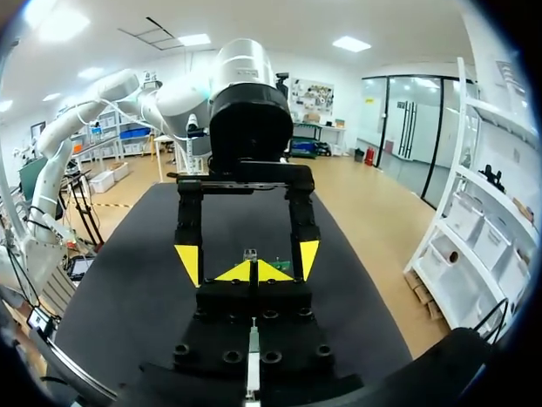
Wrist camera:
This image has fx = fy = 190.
Query: Given point column 276, row 224 and point column 174, row 297, return the one closer to the camera.
Result: point column 174, row 297
Query: How far away from the viewer does point column 374, row 137 sit? Round it.
Result: 155 inches
Query: What's the camera depth reading for point column 298, row 93? Round it.
Result: 150 inches
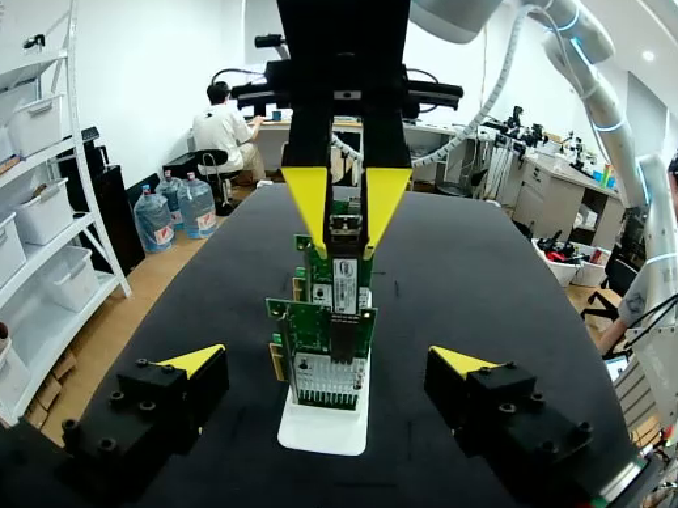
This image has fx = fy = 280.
Query: Given point column 115, row 364 and point column 263, row 155, return the one closer to the camera.
Result: point column 115, row 364
Query: How far away from the viewer does point column 453, row 76 sit? Round it.
Result: 91 inches
Query: What's the camera depth reading for point column 533, row 186? Round it.
Result: 64 inches
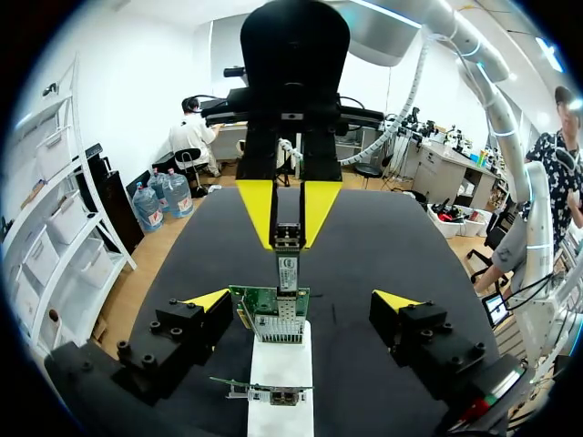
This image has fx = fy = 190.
Query: Given point column 146, row 222 and point column 437, row 122, return the one closer to the camera.
Result: point column 146, row 222
Query: How far away from the viewer does point column 251, row 119 sit? Round it.
Result: 5 inches
Query: What's the camera depth reading for point column 178, row 227? Round it.
Result: 62 inches
